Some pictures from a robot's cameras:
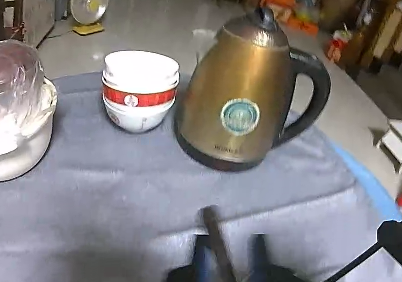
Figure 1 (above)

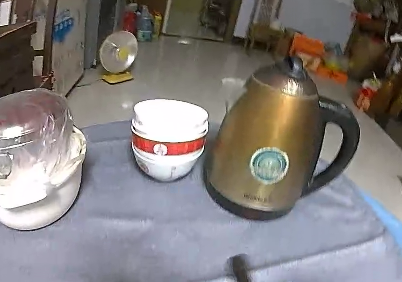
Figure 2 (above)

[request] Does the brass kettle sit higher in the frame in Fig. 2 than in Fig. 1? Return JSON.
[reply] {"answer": "no"}
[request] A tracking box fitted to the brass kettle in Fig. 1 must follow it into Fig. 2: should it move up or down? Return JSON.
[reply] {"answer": "down"}
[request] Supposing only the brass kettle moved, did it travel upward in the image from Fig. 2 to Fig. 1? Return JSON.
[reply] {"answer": "yes"}
